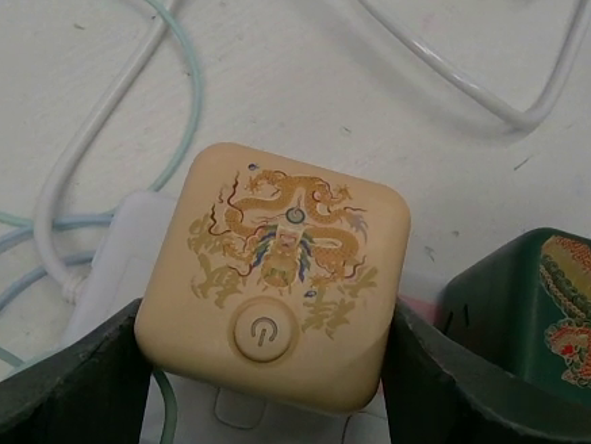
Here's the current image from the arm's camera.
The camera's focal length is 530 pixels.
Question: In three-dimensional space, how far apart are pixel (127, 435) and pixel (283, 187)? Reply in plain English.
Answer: It comes to 6.5 cm.

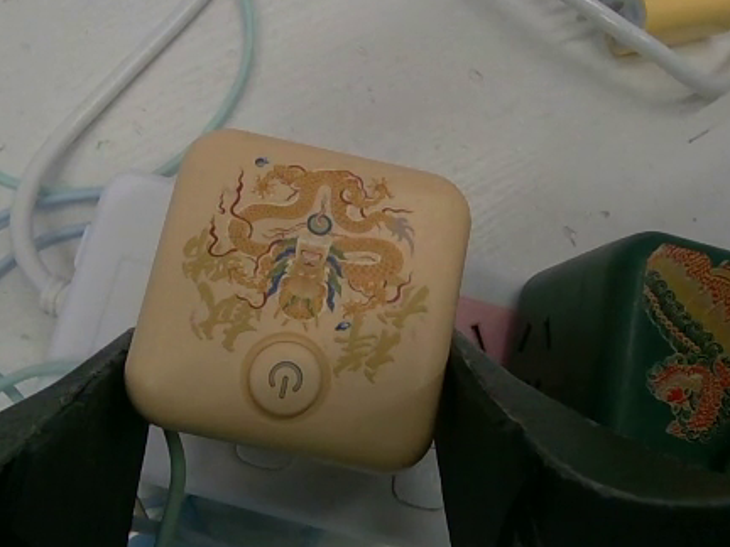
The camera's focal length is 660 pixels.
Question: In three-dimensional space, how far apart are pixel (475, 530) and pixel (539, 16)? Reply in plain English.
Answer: It comes to 19.1 cm.

